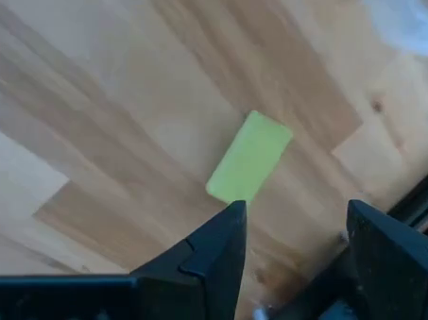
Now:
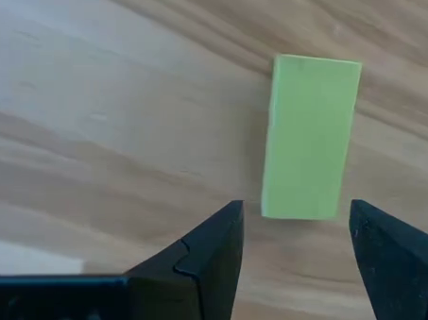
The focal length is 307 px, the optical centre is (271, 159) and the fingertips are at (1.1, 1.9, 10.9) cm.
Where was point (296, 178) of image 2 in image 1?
[237, 178]
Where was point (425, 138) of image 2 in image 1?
[306, 186]
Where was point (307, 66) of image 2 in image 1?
[268, 124]
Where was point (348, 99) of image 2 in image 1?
[281, 150]
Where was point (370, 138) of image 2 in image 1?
[281, 175]
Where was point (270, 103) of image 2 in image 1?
[238, 132]
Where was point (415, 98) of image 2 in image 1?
[310, 163]
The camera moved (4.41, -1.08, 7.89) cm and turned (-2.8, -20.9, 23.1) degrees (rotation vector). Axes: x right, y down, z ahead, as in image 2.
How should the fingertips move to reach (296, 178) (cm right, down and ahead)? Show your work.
In image 1: (237, 178)
Lens distortion: small
Corrected for the turn = (237, 178) rotated by (2.8, 20.9, -23.1) degrees = (355, 153)
Disparity in x = 355 - 296 = 59 px
Pixels from centre = 355 - 271 = 84 px
Depth = (focal length * move right - pixels from centre * move ahead) / disparity = (307 * 4.41 - 84 * 7.89) / 59 = (1353.87 - 662.76) / 59 = 691.11 / 59 = 11.7 cm
Right of the camera = (x - centre x) * depth / focal length = (296 - 271) * 11.7 / 307 = 1.0 cm
Down from the camera = (y - centre y) * depth / focal length = (178 - 159) * 11.7 / 307 = 0.7 cm
From the fingertips = (right, down, depth) - fingertips = (1.0, 0.7, 11.7) - (1.1, 1.9, 10.9) = (-0.1, -1.2, 0.8) cm
Between the fingers? maybe
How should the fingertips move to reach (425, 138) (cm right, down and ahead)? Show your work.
In image 1: (306, 186)
Lens distortion: small
Corrected for the turn = (306, 186) rotated by (2.8, 20.9, -23.1) degrees = (433, 131)
Disparity in x = 433 - 425 = 8 px, too small to triangulate
Depth ≈ 13.9 cm
Right of the camera = (x - centre x) * depth / focal length = (425 - 271) * 13.9 / 307 = 7.0 cm
Down from the camera = (y - centre y) * depth / focal length = (138 - 159) * 13.9 / 307 = -1.0 cm
From the fingertips = (right, down, depth) - fingertips = (7.0, -1.0, 13.9) - (1.1, 1.9, 10.9) = (5.9, -2.9, 3.0) cm
Between the fingers? no
